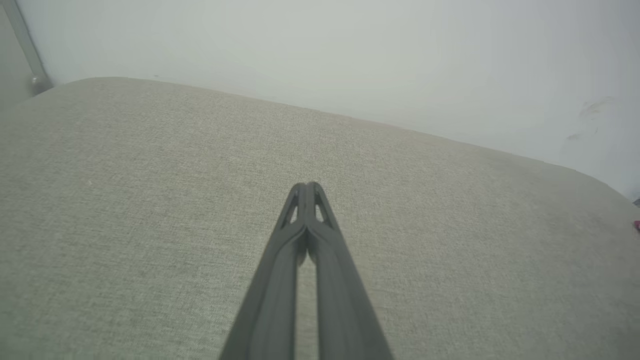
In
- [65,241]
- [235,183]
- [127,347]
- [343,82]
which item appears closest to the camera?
[127,347]

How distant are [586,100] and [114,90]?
3.402 feet

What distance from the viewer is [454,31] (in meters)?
0.517

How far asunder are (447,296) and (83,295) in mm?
262

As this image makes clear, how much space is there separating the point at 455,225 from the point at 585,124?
73.1 cm

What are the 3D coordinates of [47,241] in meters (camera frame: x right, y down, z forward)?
(-0.193, 0.051, 0.165)

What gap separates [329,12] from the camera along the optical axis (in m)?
0.497

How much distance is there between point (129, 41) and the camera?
0.532m

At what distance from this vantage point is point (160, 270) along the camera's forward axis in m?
0.168

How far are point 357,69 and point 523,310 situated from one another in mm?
515

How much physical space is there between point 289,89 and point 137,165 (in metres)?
0.422

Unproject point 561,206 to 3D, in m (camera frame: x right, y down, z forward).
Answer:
(0.357, 0.052, 0.346)

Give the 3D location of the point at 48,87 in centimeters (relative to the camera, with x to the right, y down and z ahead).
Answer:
(-67.8, -21.1, 58.2)

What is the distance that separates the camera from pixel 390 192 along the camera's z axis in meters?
0.282

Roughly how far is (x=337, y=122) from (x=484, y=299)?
0.309 metres

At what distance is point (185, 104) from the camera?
0.358m

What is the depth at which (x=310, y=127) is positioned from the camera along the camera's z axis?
14.77 inches

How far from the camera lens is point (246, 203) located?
22.7 centimetres

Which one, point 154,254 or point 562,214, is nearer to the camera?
point 154,254

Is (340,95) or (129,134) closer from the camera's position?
(129,134)

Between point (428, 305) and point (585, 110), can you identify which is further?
point (585, 110)

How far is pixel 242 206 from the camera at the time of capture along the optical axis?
0.733 feet

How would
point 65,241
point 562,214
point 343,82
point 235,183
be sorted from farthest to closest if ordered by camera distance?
point 343,82 > point 562,214 > point 235,183 > point 65,241
